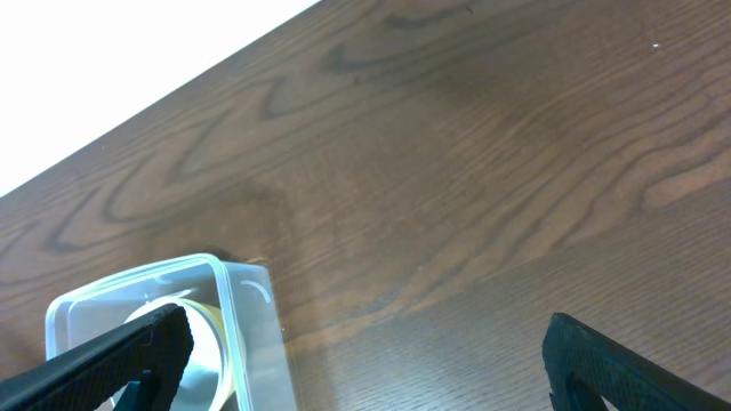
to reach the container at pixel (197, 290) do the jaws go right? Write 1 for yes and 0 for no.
0
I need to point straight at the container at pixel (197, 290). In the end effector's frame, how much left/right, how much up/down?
left: 0.169 m / down: 0.165 m
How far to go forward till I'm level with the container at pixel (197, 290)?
0.232 m
